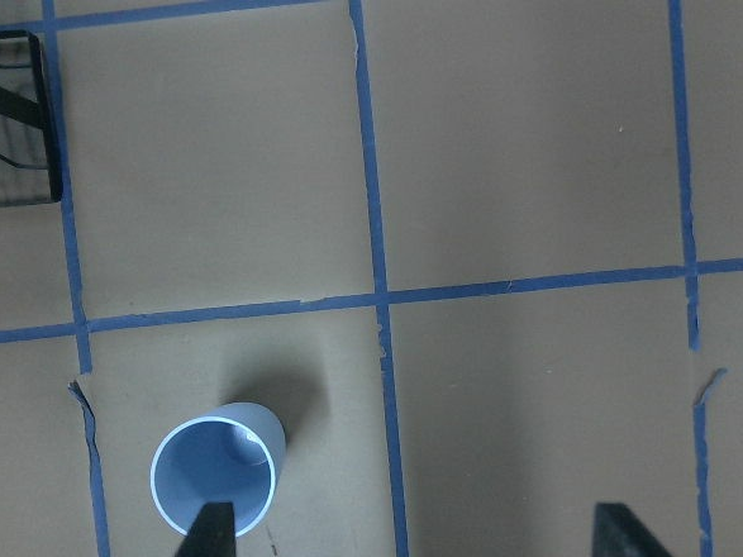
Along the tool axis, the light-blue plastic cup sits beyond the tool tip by 30 cm.
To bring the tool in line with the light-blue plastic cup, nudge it left.
